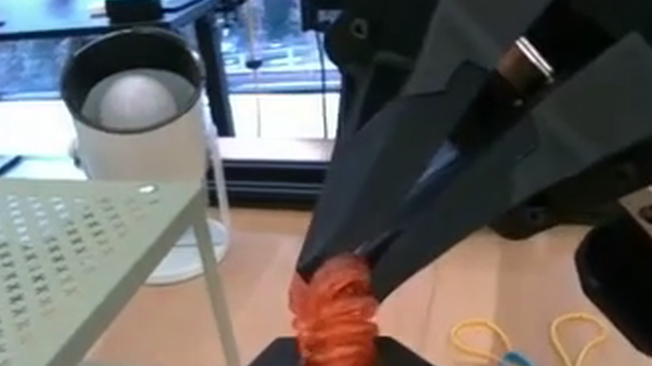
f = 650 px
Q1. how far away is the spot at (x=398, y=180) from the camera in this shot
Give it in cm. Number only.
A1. 11.6

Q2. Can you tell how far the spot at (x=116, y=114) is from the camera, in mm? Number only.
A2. 473

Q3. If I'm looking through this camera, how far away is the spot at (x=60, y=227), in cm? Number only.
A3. 31.8

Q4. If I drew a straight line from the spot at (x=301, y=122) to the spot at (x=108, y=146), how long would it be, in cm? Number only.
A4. 220.6

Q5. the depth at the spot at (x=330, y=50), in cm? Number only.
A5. 16.8

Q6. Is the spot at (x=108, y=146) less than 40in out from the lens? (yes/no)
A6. Yes.

